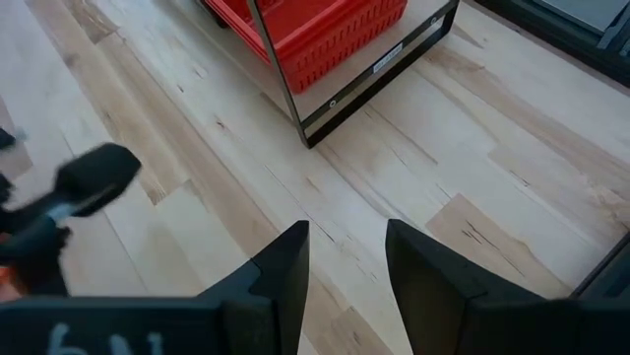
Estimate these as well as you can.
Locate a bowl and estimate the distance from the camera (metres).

Can't see any bowl

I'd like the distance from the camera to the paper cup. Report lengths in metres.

Not in frame

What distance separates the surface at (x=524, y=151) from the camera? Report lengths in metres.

0.288 m

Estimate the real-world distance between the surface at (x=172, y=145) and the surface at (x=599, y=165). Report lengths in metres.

0.407 m

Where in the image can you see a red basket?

(x=325, y=30)

